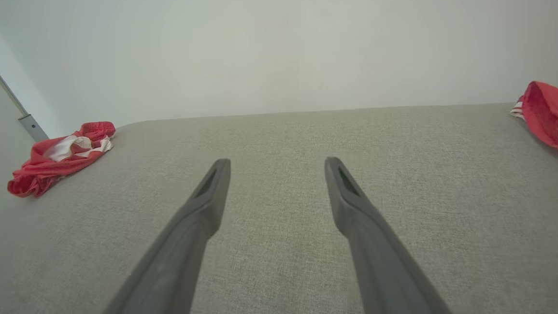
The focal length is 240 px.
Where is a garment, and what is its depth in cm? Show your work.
Position in the image: (63, 155)
Edges: (49, 139), (70, 173)
Span in the image = sqrt((70 - 49)^2 + (173 - 139)^2) = 40 px
Actual span ≈ 6.8 cm
Distance from the camera = focal length * actual span / span in the image = 240 * 6.8 / 40 = 40.8 cm
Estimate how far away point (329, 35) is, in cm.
51.8
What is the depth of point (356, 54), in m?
0.52
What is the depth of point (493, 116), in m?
0.33
